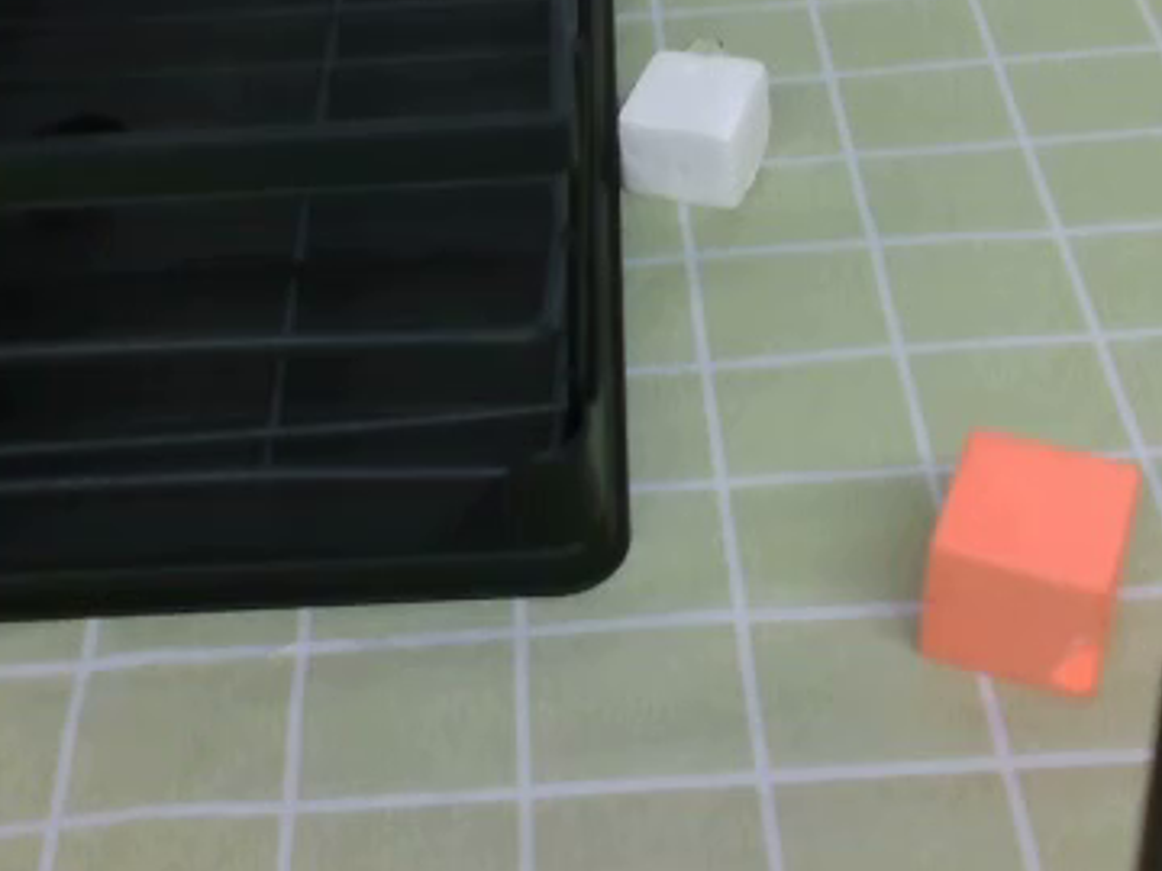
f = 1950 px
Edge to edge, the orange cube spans 4 cm.
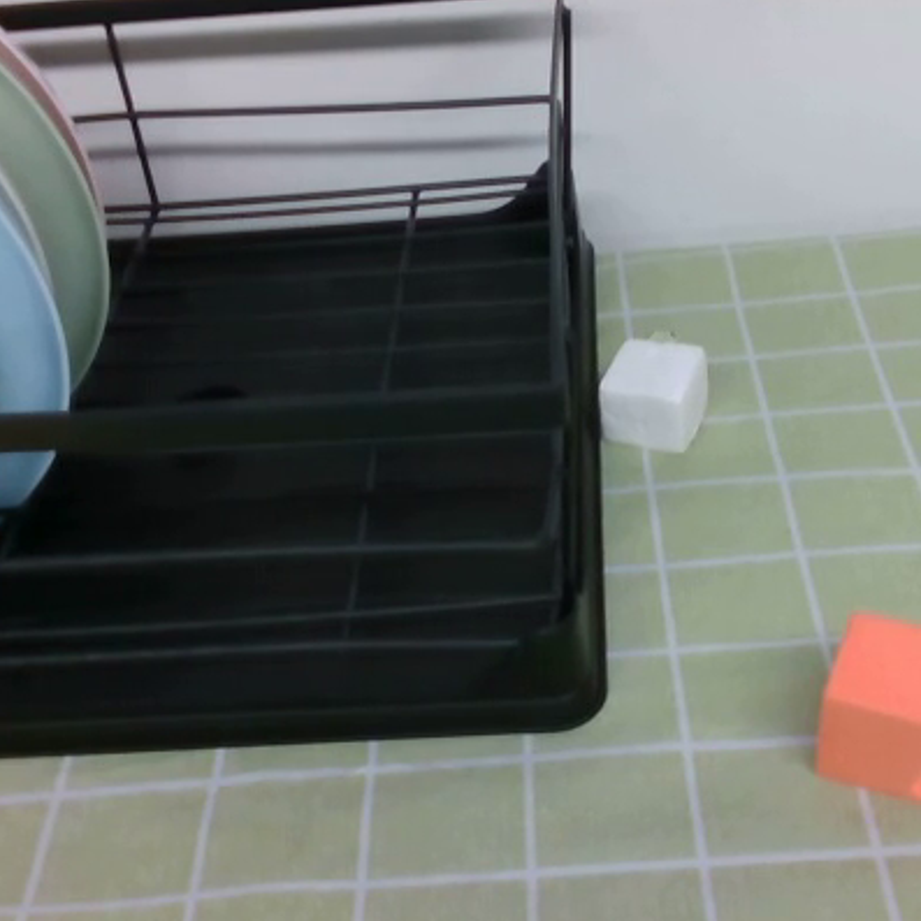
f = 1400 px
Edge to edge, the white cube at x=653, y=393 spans 5 cm.
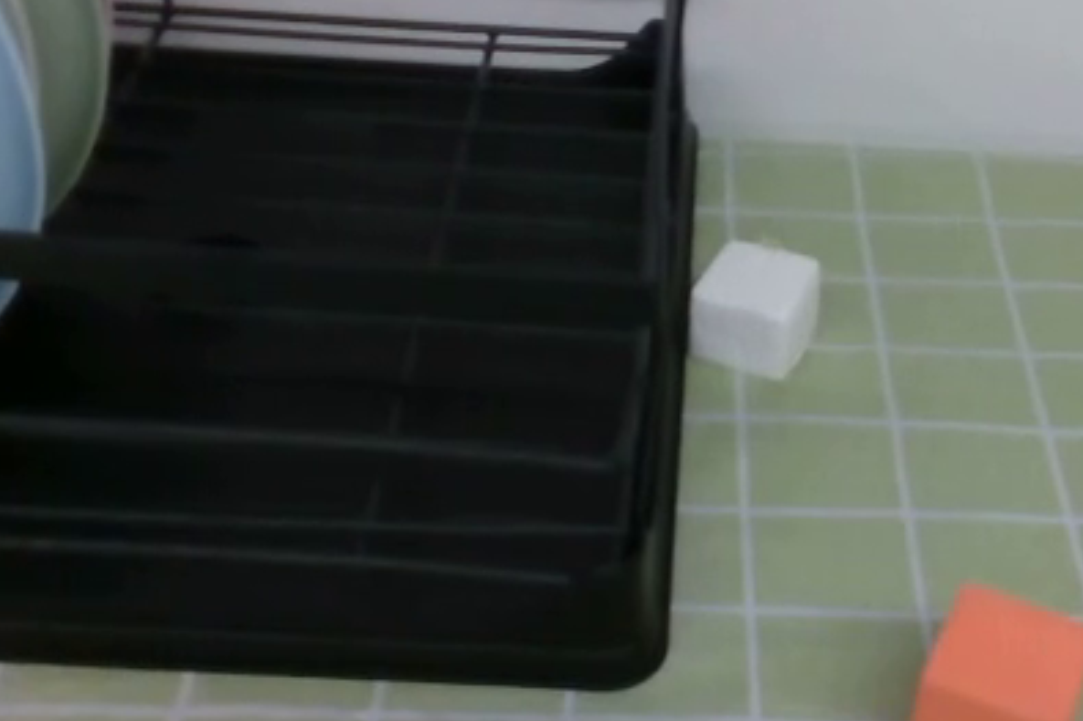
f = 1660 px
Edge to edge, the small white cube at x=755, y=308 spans 5 cm.
